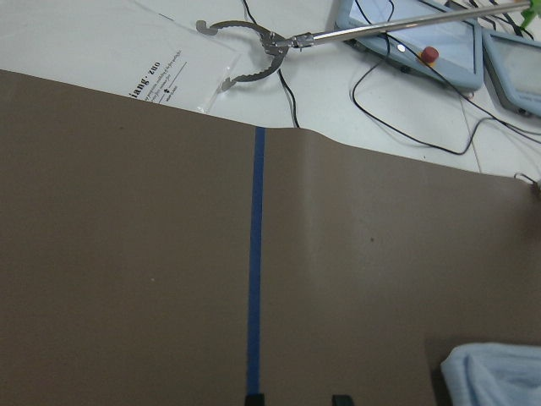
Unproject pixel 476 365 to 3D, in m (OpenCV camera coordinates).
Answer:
(0.187, 0.146, 0.357)

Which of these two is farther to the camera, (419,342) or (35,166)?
(419,342)

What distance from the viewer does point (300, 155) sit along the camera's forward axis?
41.5cm

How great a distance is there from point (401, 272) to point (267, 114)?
0.995 feet

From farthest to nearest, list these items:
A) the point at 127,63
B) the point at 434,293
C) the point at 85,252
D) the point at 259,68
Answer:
the point at 259,68 → the point at 127,63 → the point at 434,293 → the point at 85,252

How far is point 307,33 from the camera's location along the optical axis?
0.629m

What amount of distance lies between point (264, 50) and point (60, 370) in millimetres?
530

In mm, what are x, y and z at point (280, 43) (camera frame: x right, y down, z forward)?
(14, -249, 607)

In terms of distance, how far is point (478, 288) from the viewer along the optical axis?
403mm

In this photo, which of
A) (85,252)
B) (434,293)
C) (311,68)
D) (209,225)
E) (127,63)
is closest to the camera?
(85,252)

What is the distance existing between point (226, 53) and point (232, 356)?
1.504 feet

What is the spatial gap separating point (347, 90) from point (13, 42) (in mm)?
476

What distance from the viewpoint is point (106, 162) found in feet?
1.136

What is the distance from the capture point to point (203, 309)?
0.312 meters

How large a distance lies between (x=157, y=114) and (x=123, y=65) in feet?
0.622

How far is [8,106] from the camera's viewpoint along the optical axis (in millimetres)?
344

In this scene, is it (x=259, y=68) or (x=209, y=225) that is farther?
(x=259, y=68)

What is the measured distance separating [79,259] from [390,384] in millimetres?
271

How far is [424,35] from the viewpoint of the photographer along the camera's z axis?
737 millimetres

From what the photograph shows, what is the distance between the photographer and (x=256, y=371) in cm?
30.2

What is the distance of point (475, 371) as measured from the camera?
1.160 ft

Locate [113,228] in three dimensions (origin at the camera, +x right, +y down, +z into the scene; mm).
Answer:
(-128, 19, 321)

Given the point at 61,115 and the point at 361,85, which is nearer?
the point at 61,115
